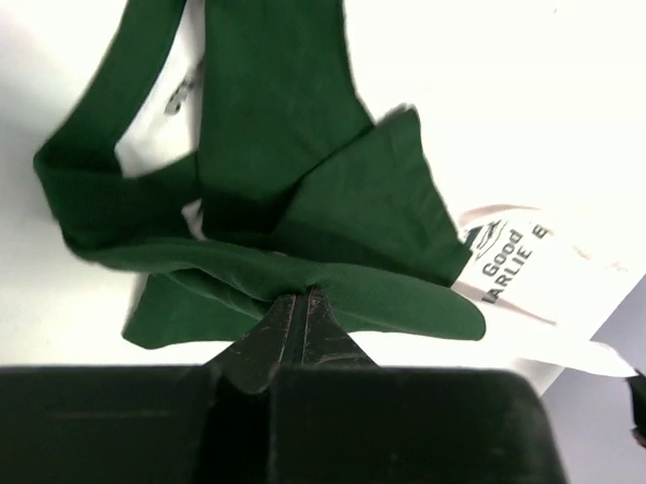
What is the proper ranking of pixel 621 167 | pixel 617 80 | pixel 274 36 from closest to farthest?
1. pixel 274 36
2. pixel 617 80
3. pixel 621 167

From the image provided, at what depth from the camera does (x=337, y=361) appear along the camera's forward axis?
0.082m

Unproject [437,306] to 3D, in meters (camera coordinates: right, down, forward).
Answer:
(0.069, 0.039, 0.258)

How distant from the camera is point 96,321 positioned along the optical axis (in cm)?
25.9

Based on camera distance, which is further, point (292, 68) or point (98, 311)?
point (98, 311)

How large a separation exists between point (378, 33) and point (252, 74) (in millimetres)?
82

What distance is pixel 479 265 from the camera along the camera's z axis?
17.20 inches

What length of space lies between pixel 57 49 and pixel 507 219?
38.5 cm

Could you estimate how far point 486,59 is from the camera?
30.3cm

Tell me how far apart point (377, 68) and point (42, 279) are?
0.750ft

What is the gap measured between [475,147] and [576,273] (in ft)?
1.076

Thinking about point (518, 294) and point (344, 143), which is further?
point (518, 294)

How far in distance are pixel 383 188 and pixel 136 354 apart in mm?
209

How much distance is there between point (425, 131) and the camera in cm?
30.8

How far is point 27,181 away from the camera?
0.204 meters

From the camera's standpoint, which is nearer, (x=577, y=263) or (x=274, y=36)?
(x=274, y=36)

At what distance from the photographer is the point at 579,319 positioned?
65.5 cm

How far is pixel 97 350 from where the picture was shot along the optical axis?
270 millimetres

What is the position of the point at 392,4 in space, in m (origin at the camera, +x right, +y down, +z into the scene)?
(0.040, -0.137, 0.248)

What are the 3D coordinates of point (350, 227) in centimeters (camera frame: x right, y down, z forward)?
(2.1, -1.1, 32.1)

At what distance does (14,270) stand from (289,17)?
0.195 m

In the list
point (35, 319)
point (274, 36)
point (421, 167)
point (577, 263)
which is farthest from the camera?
point (577, 263)

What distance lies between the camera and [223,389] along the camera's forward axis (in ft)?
0.135
